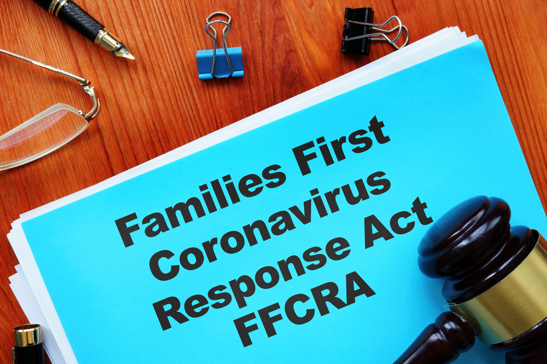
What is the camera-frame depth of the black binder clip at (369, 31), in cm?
28.7
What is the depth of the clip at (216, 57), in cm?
28.5
